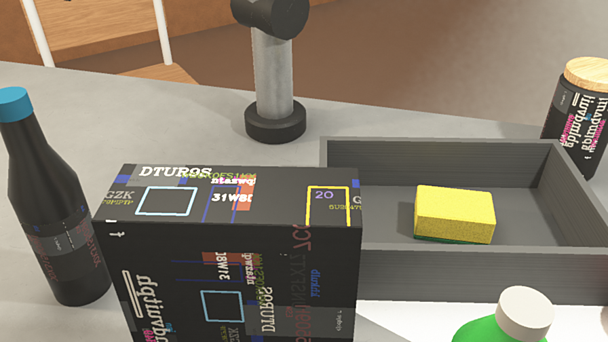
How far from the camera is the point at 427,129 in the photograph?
792 mm

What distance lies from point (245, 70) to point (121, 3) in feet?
4.023

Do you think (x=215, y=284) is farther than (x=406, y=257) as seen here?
No

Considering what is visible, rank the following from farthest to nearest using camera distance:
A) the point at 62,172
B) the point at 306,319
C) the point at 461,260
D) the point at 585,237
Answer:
the point at 585,237, the point at 461,260, the point at 62,172, the point at 306,319

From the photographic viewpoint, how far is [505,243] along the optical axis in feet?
1.911

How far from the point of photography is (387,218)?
24.34 inches

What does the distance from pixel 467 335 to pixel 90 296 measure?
38.2 centimetres

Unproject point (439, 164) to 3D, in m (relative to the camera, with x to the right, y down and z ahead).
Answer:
(0.176, -0.008, 0.647)

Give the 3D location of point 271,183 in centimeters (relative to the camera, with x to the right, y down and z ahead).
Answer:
(-2.2, 0.9, 34.6)

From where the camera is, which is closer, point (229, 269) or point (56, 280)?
point (229, 269)

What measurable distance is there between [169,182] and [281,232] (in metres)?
0.092

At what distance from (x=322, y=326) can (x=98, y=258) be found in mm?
265

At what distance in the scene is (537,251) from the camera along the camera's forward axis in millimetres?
473

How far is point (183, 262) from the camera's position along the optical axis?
0.336m

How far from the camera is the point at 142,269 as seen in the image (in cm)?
34.2

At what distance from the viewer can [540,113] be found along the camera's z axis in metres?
2.400

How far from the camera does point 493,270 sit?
487 mm

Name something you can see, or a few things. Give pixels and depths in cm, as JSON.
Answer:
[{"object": "box", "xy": [233, 252], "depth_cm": 32.8}, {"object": "sponge", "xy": [453, 216], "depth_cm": 56.1}, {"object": "bottle", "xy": [51, 206], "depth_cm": 44.2}, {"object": "jar", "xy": [581, 112], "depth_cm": 61.4}]
